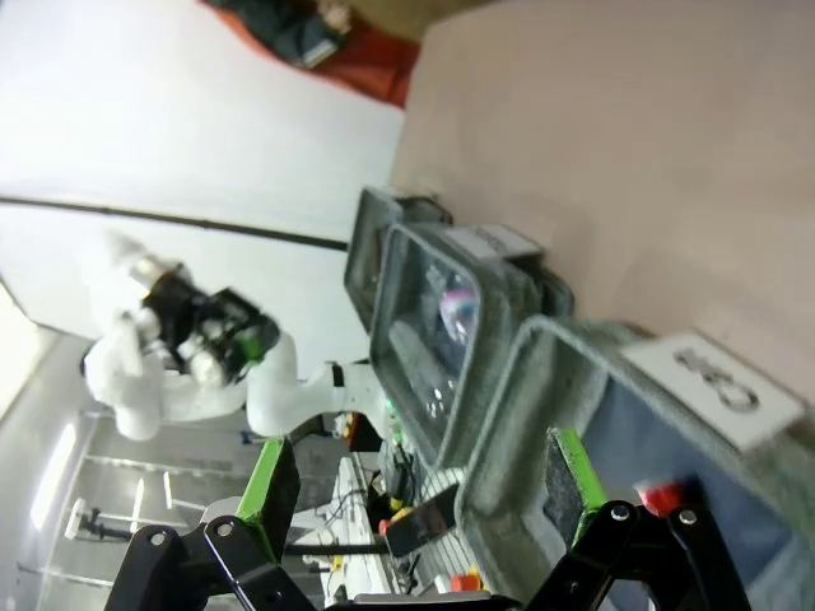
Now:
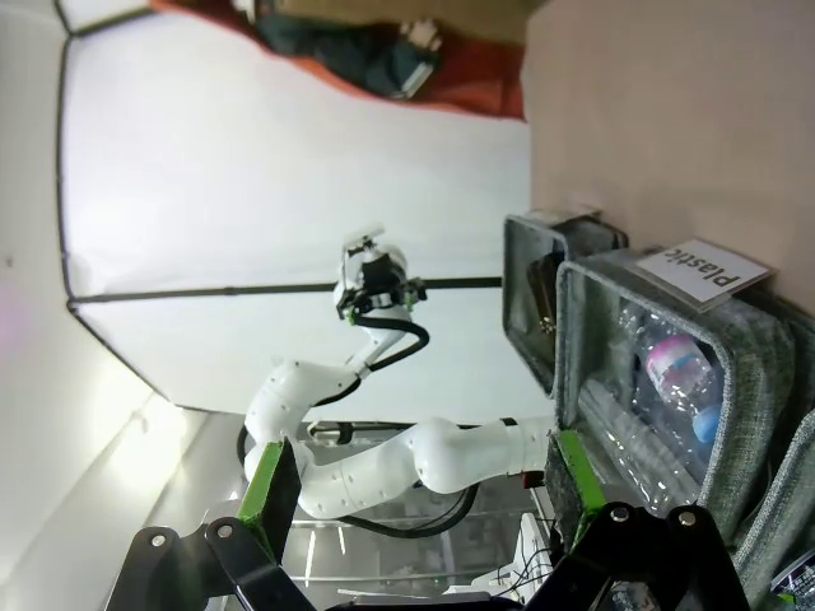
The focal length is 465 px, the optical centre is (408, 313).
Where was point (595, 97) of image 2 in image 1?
[458, 104]
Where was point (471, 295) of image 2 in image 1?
[318, 253]
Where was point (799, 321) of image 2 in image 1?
[554, 285]
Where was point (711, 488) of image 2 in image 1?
[465, 384]
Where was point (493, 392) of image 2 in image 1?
[328, 351]
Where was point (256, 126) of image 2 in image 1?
[167, 63]
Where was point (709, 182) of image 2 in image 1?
[517, 184]
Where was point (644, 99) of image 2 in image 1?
[491, 115]
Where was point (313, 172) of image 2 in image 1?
[206, 116]
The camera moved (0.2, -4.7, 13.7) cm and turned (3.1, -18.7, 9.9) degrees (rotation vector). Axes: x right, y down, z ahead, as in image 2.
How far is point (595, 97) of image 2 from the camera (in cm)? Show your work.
Match in image 1: (458, 104)
Lens distortion: too large to triangulate
Depth by eye ≈ 55.2 cm
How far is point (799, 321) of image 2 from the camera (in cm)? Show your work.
Match in image 1: (554, 285)
Lens distortion: too large to triangulate
Depth by eye ≈ 24.0 cm
